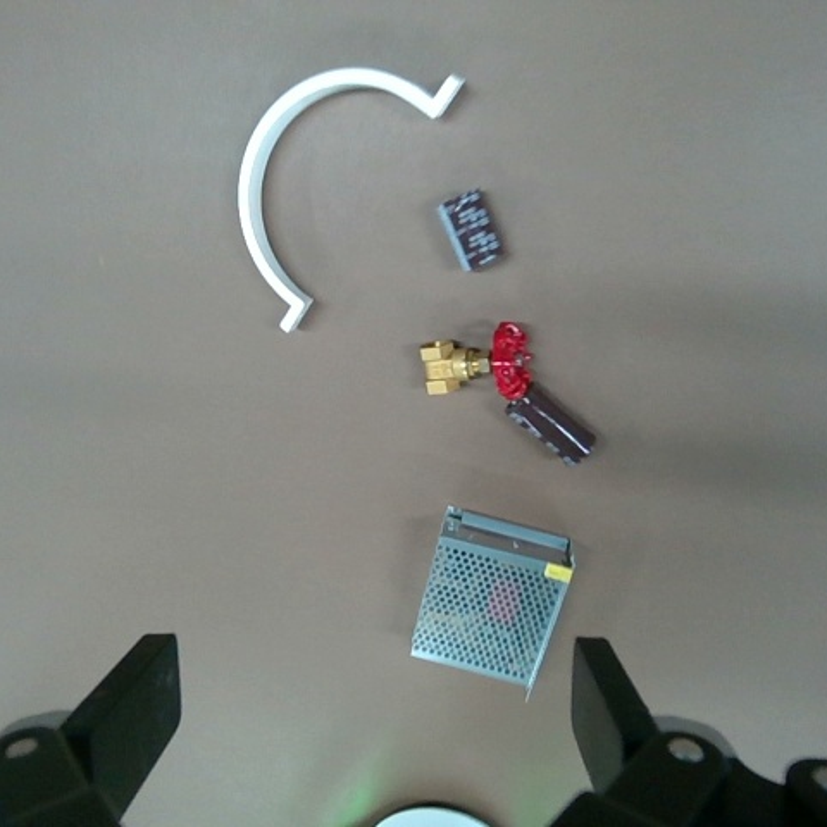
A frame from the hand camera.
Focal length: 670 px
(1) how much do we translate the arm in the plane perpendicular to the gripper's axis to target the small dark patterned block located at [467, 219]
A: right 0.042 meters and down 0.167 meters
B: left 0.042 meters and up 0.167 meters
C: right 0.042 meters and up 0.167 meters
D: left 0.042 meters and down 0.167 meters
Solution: C: right 0.042 meters and up 0.167 meters
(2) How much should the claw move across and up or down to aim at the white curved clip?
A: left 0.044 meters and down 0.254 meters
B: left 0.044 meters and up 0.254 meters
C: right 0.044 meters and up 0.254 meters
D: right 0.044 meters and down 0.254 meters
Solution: B: left 0.044 meters and up 0.254 meters
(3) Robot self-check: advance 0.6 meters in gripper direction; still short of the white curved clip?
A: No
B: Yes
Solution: A: No
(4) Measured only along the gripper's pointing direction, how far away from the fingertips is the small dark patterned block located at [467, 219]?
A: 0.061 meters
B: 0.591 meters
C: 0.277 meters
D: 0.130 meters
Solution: C: 0.277 meters
